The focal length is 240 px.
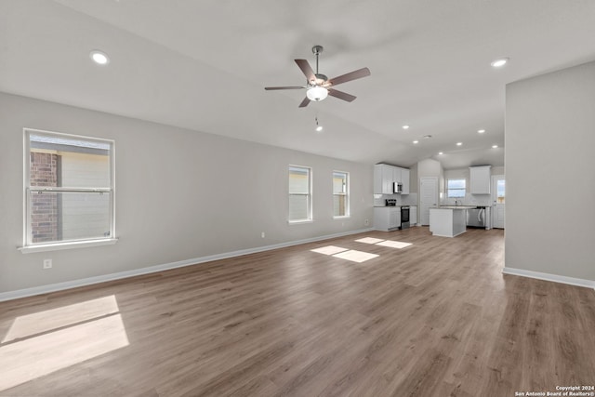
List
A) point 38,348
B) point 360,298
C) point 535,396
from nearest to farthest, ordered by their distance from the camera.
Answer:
point 535,396 → point 38,348 → point 360,298

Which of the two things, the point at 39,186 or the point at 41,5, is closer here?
the point at 41,5

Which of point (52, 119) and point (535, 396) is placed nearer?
point (535, 396)

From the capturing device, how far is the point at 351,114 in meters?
5.19

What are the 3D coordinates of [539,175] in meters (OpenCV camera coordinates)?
(3.73, -0.36, 3.68)

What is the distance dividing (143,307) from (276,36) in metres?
3.47

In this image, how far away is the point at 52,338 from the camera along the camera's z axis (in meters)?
2.19

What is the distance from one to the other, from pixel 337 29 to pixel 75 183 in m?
4.20

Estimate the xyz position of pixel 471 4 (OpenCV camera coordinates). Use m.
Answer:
(1.63, -1.82, 2.24)

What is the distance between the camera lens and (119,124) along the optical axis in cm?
384

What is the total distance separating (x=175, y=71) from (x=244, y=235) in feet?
11.1

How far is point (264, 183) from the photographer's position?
19.0 ft

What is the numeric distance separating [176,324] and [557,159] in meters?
5.53

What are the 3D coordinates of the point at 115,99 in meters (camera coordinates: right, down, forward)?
(-2.65, -1.44, 3.49)

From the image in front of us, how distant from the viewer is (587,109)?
3342 mm

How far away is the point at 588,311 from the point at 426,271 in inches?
70.3

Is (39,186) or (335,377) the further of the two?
(39,186)

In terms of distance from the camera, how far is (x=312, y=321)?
2.46m

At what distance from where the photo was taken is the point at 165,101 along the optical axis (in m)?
3.77

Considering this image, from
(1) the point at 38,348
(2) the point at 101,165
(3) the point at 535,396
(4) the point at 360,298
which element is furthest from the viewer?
(2) the point at 101,165

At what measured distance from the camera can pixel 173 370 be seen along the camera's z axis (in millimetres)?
1759

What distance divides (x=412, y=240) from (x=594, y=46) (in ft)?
16.9

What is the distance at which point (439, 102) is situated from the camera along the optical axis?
464 centimetres
